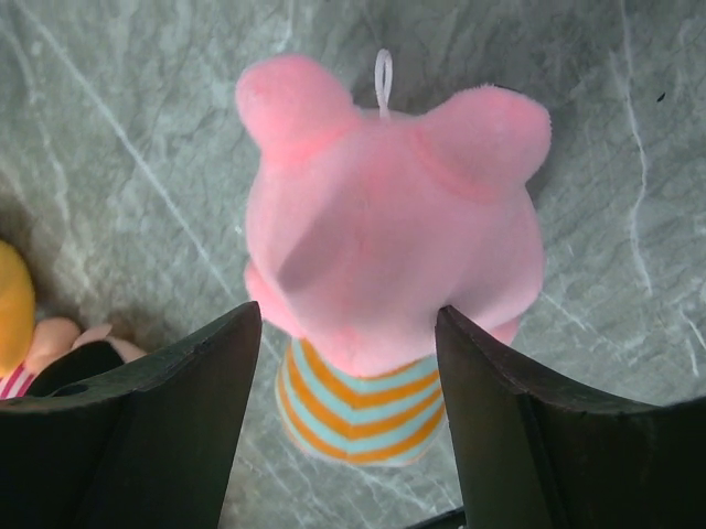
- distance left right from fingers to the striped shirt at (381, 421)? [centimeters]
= 1.4 right
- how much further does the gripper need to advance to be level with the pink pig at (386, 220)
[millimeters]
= 12
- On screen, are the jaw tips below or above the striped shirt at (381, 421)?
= above
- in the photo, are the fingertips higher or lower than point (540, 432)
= higher
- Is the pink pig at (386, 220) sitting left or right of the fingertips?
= right
